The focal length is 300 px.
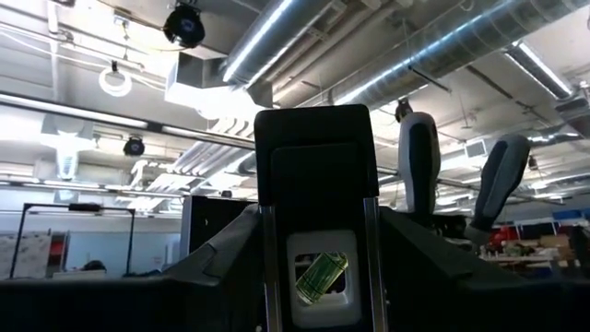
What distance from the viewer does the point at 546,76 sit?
10.274 ft

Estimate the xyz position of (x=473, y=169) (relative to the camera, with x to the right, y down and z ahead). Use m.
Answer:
(3.229, 0.012, 5.427)

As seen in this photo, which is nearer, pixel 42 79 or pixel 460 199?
pixel 42 79

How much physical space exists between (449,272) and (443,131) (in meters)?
5.56

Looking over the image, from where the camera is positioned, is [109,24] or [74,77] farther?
[74,77]

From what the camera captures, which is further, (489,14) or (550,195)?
(550,195)

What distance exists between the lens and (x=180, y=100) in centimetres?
276.6

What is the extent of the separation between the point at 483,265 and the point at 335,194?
1.60 inches

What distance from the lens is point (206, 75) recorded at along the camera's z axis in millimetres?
2687

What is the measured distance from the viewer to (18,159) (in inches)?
164.95

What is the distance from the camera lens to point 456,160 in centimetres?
535.0

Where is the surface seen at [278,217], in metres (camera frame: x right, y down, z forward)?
(-0.005, 0.014, 0.088)

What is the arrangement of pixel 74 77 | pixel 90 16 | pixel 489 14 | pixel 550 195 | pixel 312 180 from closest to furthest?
1. pixel 312 180
2. pixel 489 14
3. pixel 90 16
4. pixel 74 77
5. pixel 550 195

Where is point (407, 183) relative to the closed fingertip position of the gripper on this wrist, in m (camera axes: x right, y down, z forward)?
(0.077, -0.008, 0.124)

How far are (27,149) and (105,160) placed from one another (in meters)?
0.99

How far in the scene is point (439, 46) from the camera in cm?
249.5

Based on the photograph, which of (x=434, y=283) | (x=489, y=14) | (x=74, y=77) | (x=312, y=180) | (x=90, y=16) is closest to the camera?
(x=434, y=283)

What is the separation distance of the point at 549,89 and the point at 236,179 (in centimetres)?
494.0

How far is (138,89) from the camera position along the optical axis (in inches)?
131.16

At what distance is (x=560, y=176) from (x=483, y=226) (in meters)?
6.28

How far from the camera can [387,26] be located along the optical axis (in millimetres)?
2691

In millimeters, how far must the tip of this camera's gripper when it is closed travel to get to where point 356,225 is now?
23

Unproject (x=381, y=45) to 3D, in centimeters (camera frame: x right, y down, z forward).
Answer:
(83.1, -121.2, 293.2)

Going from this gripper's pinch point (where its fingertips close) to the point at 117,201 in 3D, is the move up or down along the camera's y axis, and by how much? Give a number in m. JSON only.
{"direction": "down", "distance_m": 0.540}

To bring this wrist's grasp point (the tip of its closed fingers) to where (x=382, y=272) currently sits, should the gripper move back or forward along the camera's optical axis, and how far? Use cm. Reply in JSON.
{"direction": "back", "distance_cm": 2.1}

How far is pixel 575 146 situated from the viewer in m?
4.81

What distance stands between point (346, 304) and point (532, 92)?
5153 mm
